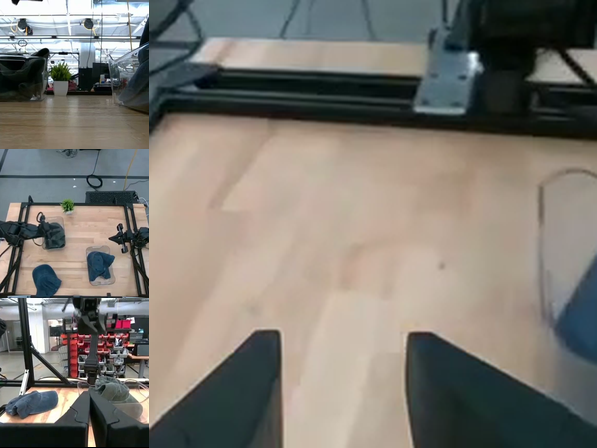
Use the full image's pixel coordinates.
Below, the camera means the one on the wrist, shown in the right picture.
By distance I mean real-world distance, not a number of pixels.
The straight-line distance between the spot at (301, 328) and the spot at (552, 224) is 0.23 m.
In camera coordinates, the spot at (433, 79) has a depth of 0.73 m.
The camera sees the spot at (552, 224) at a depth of 0.59 m.
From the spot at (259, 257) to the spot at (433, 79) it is 0.29 m.
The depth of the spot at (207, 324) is 0.52 m.
